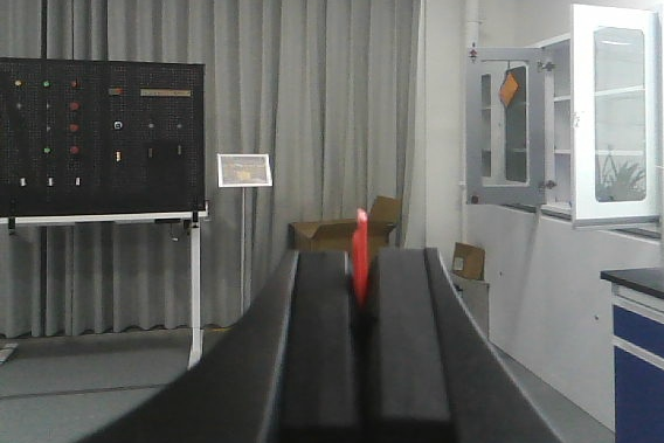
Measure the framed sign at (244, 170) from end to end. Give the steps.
True size ≈ 27.7 cm
Edge pixels: (219, 170), (269, 170)
Size in the image = 269 - 219 = 50 px
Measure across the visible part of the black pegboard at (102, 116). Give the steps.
True size ≈ 74.9 cm
Edge pixels: (102, 61), (102, 213)
Size in the image = 213 - 61 = 152 px
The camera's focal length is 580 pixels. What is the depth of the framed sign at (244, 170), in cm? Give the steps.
Depth = focal length × true size / size in the image = 580 × 27.7 / 50 = 321.3 cm
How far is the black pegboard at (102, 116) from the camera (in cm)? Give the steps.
Depth = focal length × true size / size in the image = 580 × 74.9 / 152 = 285.8 cm
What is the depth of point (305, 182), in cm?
385.2
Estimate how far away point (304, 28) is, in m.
3.809
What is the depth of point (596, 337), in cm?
249.2
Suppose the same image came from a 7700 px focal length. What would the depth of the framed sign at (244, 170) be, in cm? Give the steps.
Depth = focal length × true size / size in the image = 7700 × 27.7 / 50 = 4265.8 cm
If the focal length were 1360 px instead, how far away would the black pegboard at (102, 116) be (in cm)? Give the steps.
Depth = focal length × true size / size in the image = 1360 × 74.9 / 152 = 670.2 cm
